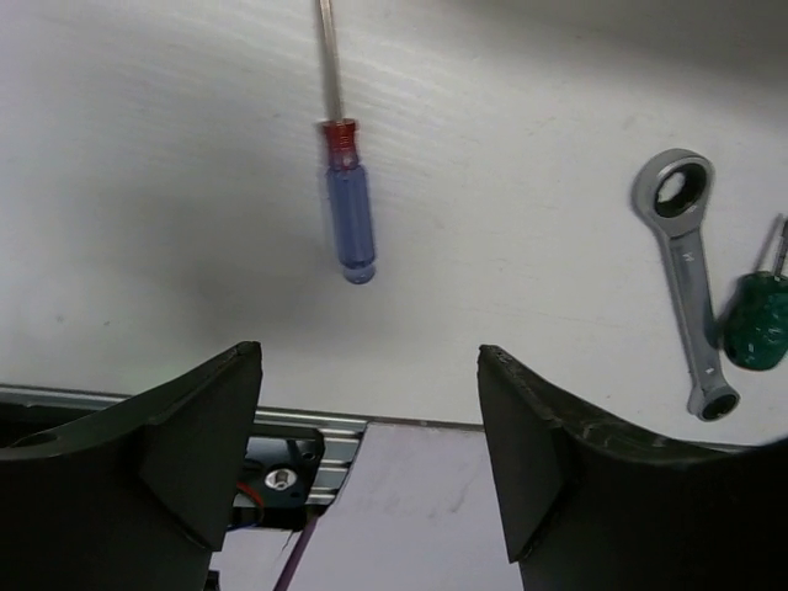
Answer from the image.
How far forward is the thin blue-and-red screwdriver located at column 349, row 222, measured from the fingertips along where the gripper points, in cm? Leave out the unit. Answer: 8.1
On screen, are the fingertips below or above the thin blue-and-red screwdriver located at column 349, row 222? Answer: Below.
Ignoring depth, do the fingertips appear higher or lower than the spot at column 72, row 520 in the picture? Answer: Higher.
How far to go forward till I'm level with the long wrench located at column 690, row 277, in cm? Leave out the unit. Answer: 10.9
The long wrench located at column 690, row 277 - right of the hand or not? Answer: Yes.
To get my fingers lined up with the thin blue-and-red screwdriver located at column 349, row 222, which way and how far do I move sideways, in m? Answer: left 0.011
